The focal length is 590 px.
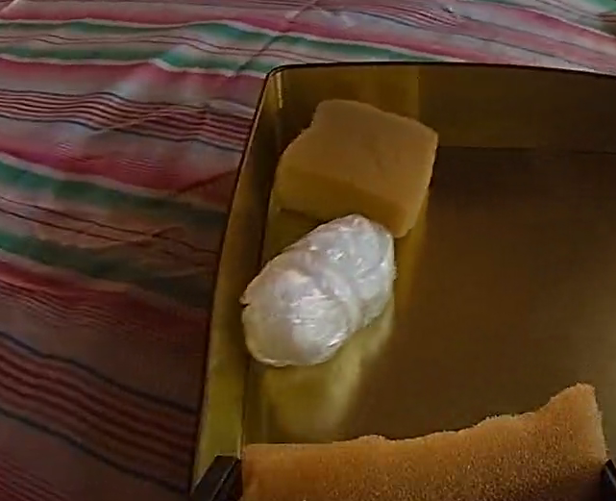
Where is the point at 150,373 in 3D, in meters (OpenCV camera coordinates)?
(-0.064, 0.047, 0.225)

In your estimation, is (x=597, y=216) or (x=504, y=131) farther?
(x=504, y=131)

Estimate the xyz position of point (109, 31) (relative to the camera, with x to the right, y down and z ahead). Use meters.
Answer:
(-0.168, -0.179, 0.444)

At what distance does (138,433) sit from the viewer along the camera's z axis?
20.7 cm

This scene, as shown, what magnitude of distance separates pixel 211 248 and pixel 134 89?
164 mm

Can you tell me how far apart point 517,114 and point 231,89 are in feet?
0.576

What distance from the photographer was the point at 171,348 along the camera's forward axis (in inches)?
9.19

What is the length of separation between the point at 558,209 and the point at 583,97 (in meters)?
0.066

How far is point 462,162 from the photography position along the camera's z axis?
0.301 m

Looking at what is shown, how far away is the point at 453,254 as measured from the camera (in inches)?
10.15

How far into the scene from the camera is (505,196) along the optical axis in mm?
282

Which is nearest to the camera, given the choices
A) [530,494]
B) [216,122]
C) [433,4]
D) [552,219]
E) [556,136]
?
[530,494]

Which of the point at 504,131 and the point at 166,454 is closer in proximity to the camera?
the point at 166,454

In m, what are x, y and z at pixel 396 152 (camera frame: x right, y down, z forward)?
(0.038, -0.044, 0.258)

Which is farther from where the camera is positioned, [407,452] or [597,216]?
[597,216]

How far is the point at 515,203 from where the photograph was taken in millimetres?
279

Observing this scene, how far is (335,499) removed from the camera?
106 millimetres

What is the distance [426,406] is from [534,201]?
13.1 centimetres

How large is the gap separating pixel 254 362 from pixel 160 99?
0.212 m

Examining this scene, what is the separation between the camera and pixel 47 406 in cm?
21.5

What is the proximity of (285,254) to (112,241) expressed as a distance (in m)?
0.112

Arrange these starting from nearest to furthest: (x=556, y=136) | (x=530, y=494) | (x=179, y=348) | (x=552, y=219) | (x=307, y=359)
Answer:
(x=530, y=494), (x=307, y=359), (x=179, y=348), (x=552, y=219), (x=556, y=136)

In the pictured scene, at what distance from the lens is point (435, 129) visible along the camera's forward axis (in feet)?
0.998
